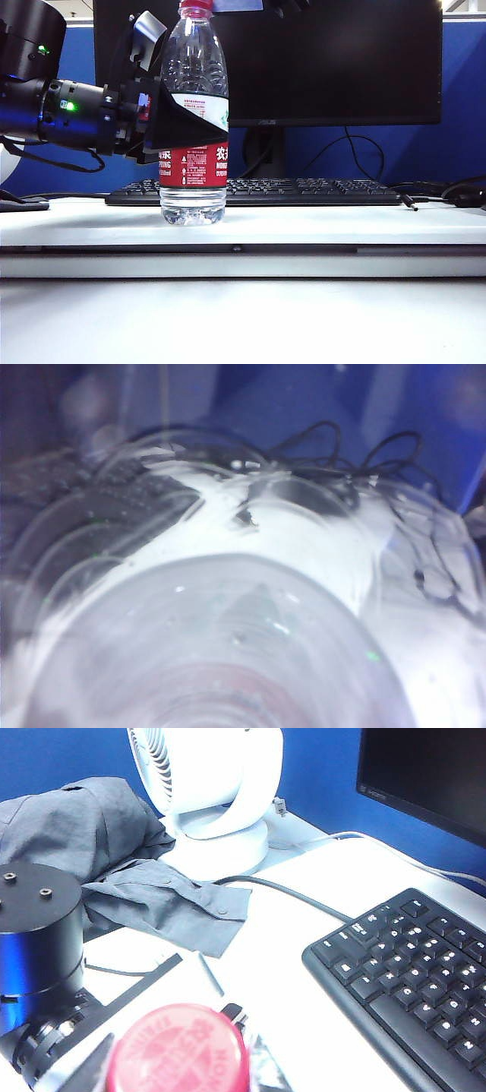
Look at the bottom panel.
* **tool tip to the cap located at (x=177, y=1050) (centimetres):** 1.3
